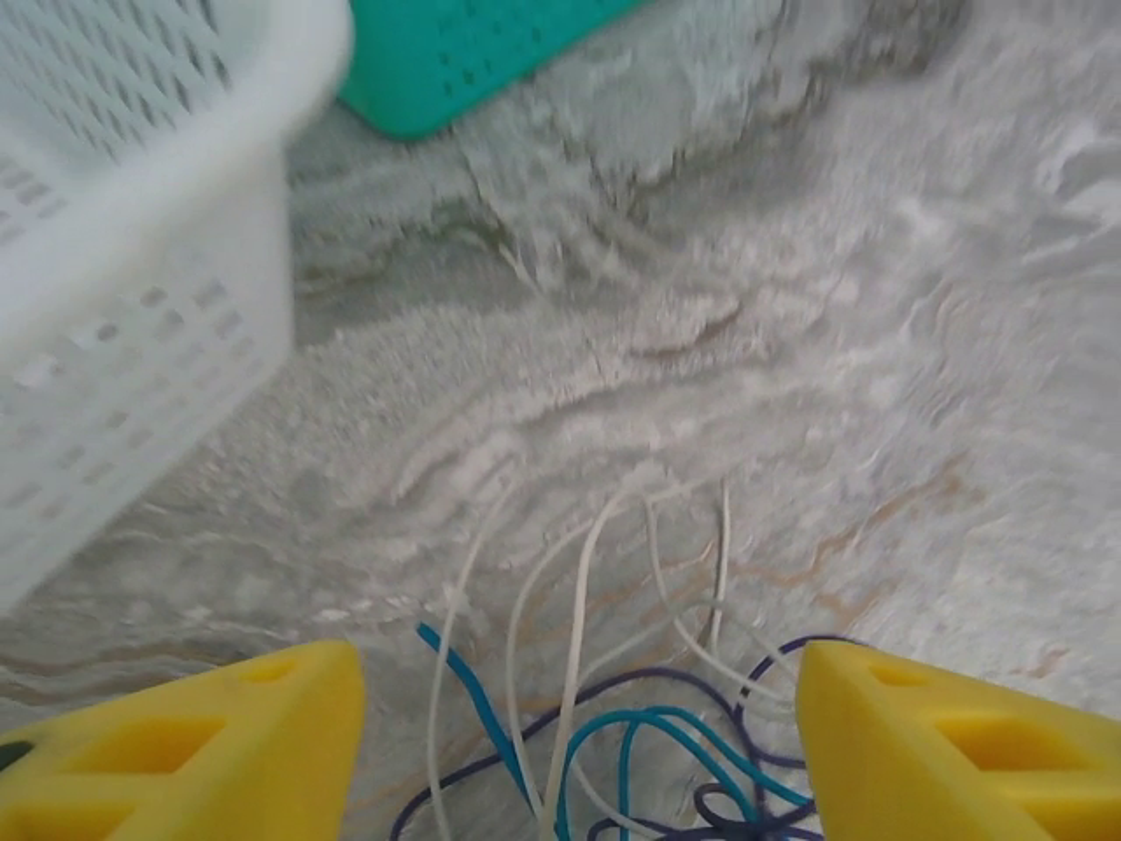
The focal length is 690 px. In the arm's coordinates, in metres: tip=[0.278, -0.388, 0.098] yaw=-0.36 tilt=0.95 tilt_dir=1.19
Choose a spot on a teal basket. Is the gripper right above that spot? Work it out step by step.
Teal basket: at (430, 56)
Spot straight below the gripper: (572, 730)
Error right in the image ≈ -0.044 m
Error up in the image ≈ 0.184 m
Image right, in the arm's axes = (cos(yaw), sin(yaw)) = (cos(-0.36), sin(-0.36)) = (0.936, -0.352)
Image up, in the arm's axes = (-sin(yaw), cos(yaw)) = (0.352, 0.936)
Move = error right × image right + error up × image up = -0.044 × (0.936, -0.352) + 0.184 × (0.352, 0.936) = (0.024, 0.188) m
New position = tip + move = (0.278, -0.388) + (0.024, 0.188) = (0.302, -0.200) m
Distance to move = √(0.024² + 0.188²) = 0.190 m
Lined up (within 0.02 m)? 0.190 ≥ 0.02, so no
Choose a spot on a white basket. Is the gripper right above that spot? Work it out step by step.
White basket: at (149, 113)
Spot straight below the gripper: (572, 730)
Error right in the image ≈ -0.114 m
Error up in the image ≈ 0.147 m
Image right, in the arm's axes = (cos(yaw), sin(yaw)) = (cos(-0.36), sin(-0.36)) = (0.936, -0.352)
Image up, in the arm's axes = (-sin(yaw), cos(yaw)) = (0.352, 0.936)
Move = error right × image right + error up × image up = -0.114 × (0.936, -0.352) + 0.147 × (0.352, 0.936) = (-0.055, 0.178) m
New position = tip + move = (0.278, -0.388) + (-0.055, 0.178) = (0.223, -0.210) m
Distance to move = √((-0.055)² + 0.178²) = 0.186 m
Lined up (within 0.02 m)? 0.186 ≥ 0.02, so no
